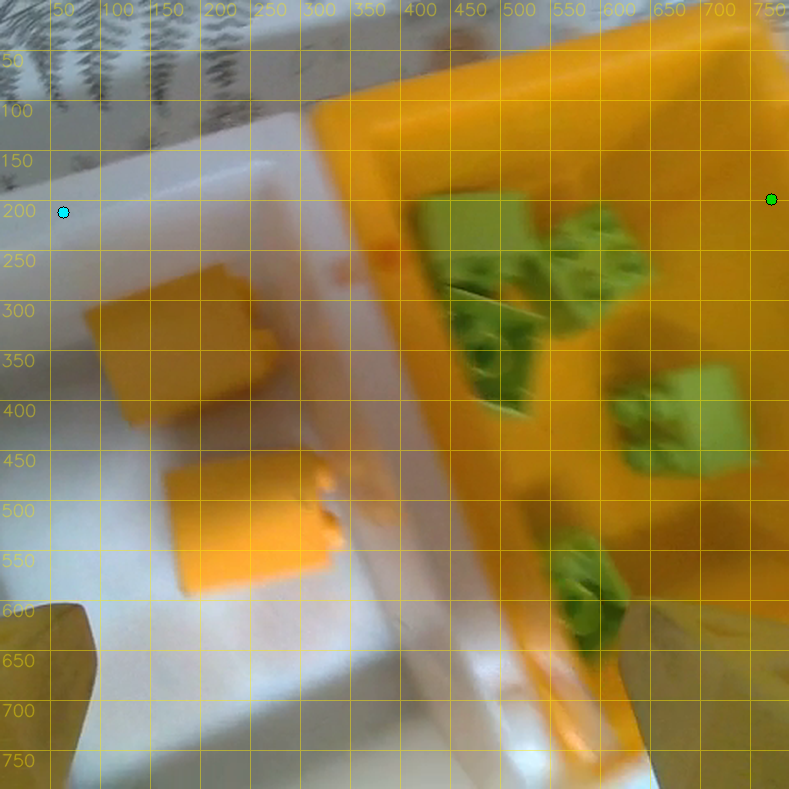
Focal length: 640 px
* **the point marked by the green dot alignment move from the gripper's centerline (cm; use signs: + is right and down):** (+10.6, -4.6)
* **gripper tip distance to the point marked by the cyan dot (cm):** 9.3
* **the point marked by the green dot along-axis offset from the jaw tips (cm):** 9.8
